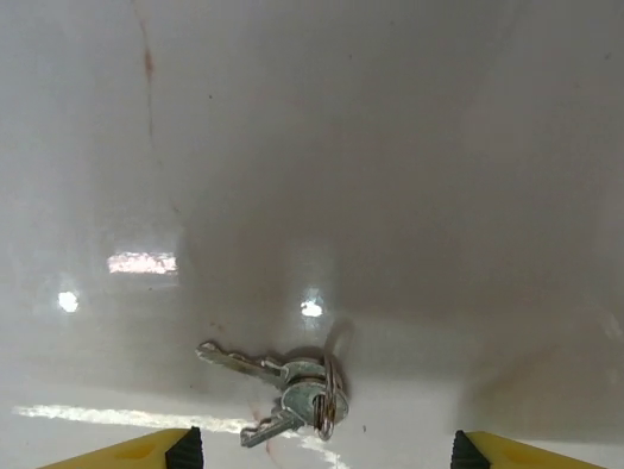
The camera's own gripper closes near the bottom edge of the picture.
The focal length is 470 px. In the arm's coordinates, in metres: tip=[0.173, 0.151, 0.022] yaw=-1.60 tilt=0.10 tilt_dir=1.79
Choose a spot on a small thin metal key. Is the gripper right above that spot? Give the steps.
Small thin metal key: pixel (314, 399)
Spot straight below the gripper: (330, 429)
Error right in the picture ≈ -0.003 m
Error up in the picture ≈ 0.006 m
Picture right, in the arm's axes = (cos(yaw), sin(yaw)) = (cos(-1.60), sin(-1.60)) = (-0.029, -1.000)
Picture up, in the arm's axes = (-sin(yaw), cos(yaw)) = (1.000, -0.029)
Move = error right × picture right + error up × picture up = -0.003 × (-0.029, -1.000) + 0.006 × (1.000, -0.029) = (0.006, 0.003) m
Goal = tip + move = (0.173, 0.151) + (0.006, 0.003) = (0.179, 0.154) m
Length of the move = √(0.006² + 0.003²) = 0.007 m
Lined up (within 0.02 m)? 0.007 < 0.02, so yes
